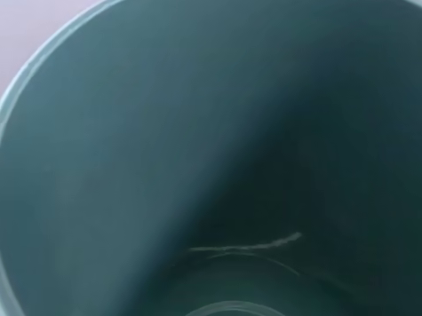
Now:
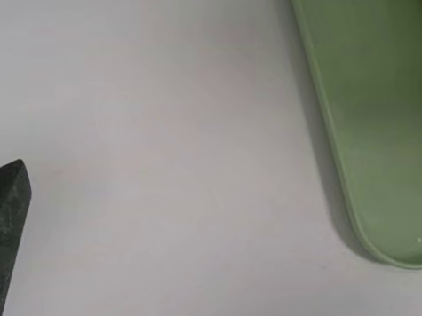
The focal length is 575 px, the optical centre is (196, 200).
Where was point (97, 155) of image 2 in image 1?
out of view
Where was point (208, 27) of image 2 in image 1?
out of view
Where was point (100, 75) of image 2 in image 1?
out of view
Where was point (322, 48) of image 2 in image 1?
out of view
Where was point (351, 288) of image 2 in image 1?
out of view
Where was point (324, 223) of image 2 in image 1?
out of view
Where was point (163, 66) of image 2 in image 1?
out of view
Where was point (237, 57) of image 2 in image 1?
out of view
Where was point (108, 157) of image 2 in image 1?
out of view
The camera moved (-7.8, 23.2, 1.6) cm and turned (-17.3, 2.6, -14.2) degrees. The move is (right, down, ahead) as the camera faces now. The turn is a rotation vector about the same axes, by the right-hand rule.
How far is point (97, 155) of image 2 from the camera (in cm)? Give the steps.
Match in image 1: out of view, so can't triangulate
Depth by eye ≈ 30.5 cm
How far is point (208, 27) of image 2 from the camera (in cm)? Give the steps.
Match in image 1: out of view, so can't triangulate
Depth by eye ≈ 32.0 cm
